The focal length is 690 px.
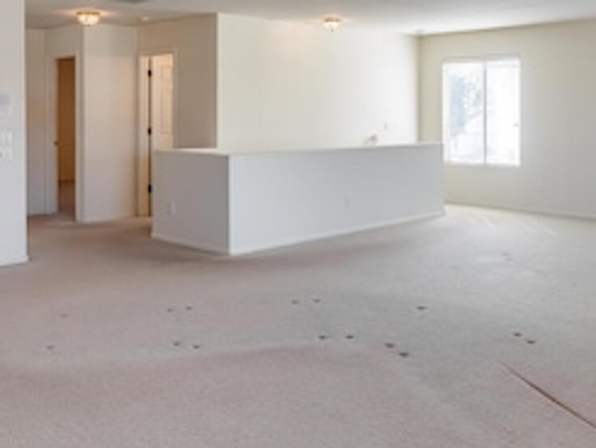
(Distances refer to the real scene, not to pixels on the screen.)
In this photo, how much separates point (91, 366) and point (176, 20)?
18.1ft

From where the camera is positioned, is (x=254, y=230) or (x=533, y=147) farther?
(x=533, y=147)

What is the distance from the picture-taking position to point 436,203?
30.1 feet

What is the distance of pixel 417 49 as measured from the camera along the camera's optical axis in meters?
10.4

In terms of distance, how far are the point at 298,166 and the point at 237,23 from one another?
2025 millimetres

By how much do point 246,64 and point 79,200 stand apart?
2723 millimetres

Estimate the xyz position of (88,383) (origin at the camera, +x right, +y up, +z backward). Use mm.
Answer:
(-1054, -779, -3666)

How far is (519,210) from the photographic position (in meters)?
9.56

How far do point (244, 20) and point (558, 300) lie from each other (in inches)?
192

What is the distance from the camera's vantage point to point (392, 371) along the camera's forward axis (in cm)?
384

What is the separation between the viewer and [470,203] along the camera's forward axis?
33.3 ft

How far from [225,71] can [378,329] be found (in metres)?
4.44

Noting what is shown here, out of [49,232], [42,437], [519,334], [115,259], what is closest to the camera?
[42,437]

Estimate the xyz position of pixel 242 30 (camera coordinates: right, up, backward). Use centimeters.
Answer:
(-67, 233, -807)

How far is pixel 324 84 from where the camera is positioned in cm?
921

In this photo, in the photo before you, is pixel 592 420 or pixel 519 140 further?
pixel 519 140

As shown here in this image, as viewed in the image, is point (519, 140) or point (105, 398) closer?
point (105, 398)

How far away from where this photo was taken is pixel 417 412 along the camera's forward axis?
11.0ft

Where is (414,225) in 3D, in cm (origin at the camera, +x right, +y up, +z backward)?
(142, 2, -848)

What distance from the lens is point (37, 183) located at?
9.32 meters

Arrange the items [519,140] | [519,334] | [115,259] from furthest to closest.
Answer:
[519,140] > [115,259] > [519,334]

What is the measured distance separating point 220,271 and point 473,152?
5.42m

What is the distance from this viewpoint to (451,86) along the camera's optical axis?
10.2 metres
